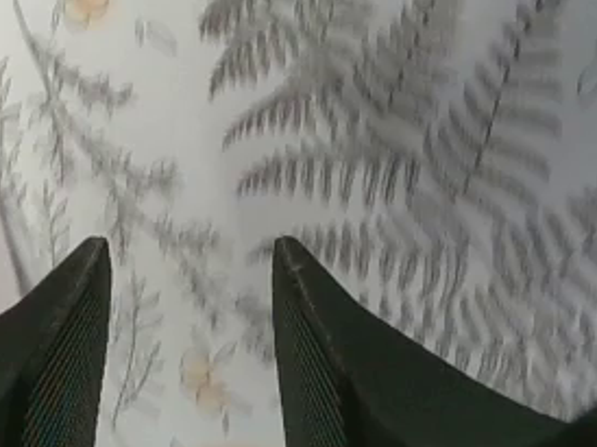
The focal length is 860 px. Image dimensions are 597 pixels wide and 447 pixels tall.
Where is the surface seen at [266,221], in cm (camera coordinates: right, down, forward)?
(-0.8, -0.1, 21.5)

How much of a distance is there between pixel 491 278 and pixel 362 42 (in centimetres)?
6.0

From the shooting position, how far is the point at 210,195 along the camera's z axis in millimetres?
218

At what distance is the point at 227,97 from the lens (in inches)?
8.12

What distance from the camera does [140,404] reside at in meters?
0.252

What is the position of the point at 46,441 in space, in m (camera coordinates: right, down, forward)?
(-0.027, 0.023, 0.090)

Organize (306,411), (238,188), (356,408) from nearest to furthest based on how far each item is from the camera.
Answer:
(356,408), (306,411), (238,188)

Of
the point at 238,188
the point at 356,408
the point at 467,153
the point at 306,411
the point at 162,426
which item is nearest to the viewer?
the point at 356,408

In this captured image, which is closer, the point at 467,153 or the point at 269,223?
the point at 467,153

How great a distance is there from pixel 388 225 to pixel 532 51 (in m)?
0.051

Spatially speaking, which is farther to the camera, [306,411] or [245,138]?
[245,138]

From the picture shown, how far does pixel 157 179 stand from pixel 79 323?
114 mm

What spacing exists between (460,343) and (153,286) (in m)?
0.082

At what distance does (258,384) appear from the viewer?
234 millimetres

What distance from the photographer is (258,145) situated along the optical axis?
8.19 inches

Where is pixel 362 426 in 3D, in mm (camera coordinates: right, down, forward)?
(5, 17, 76)

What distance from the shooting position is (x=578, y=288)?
19.4cm

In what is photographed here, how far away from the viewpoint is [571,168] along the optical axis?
0.185 meters

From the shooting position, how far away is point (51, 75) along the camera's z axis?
22.1cm

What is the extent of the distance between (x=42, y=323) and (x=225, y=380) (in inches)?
5.47

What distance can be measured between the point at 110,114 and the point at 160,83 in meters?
0.018

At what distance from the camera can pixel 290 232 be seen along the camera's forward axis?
8.40 inches
